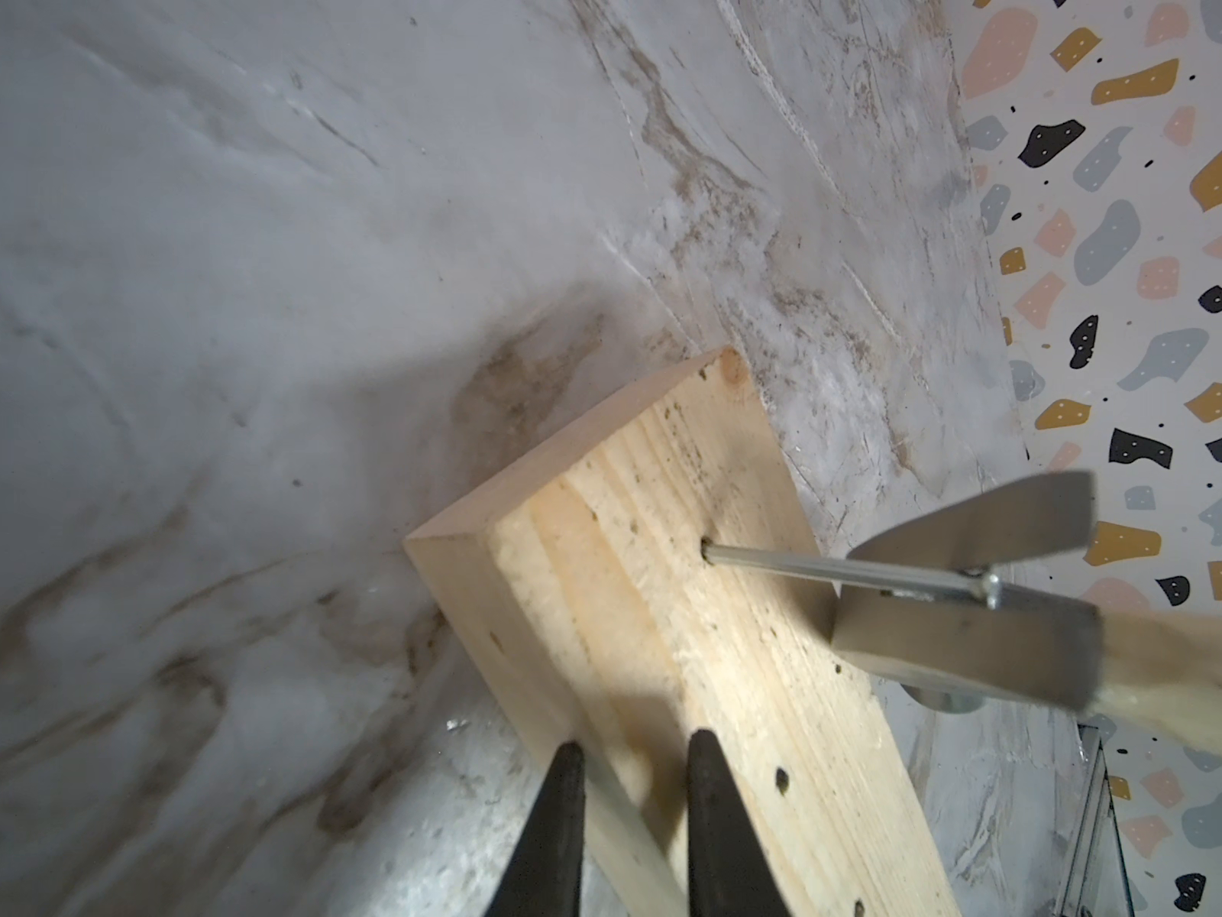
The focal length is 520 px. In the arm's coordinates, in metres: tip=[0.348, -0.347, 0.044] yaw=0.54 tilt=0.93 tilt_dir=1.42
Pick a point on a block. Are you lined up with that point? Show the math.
Block: pixel (627, 644)
Spot straight below the gripper: (616, 769)
Offset right in the image ≈ -0.007 m (measured parallel to the ground, though from here the point appears right of the landing spot)
Offset up in the image ≈ 0.022 m
Image right, in the arm's axes = (cos(yaw), sin(yaw)) = (cos(0.54), sin(0.54)) = (0.858, 0.514)
Image up, in the arm's axes = (-sin(yaw), cos(yaw)) = (-0.514, 0.858)
Move = offset right * image right + offset up * image up = -0.007 * (0.858, 0.514) + 0.022 * (-0.514, 0.858) = (-0.017, 0.015) m
Goal = tip + move = (0.348, -0.347) + (-0.017, 0.015) = (0.331, -0.332) m
Distance to move = sqrt((-0.017)^2 + 0.015^2) = 0.023 m
Lined up (within 0.02 m)? 0.023 >= 0.02, so no
